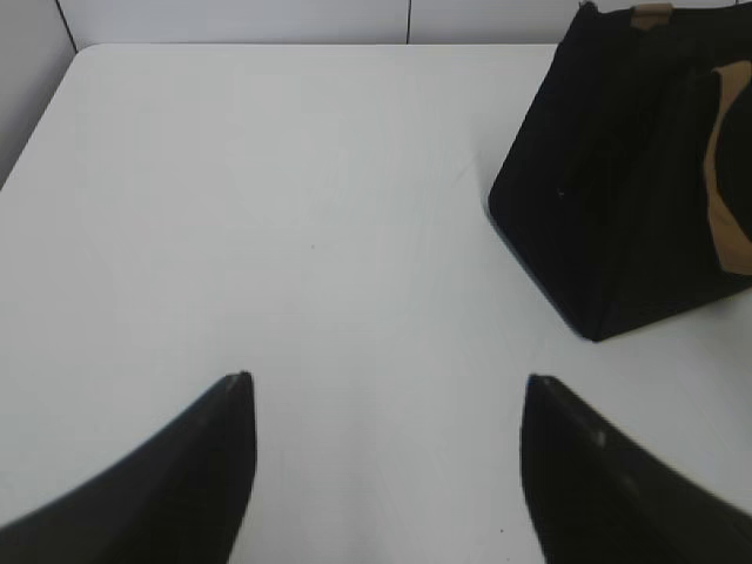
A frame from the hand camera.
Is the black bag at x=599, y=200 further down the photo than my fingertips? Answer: no
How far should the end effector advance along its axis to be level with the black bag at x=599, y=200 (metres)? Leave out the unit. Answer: 0.267
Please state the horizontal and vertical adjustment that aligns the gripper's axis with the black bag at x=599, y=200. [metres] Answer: right: 0.141, down: 0.025
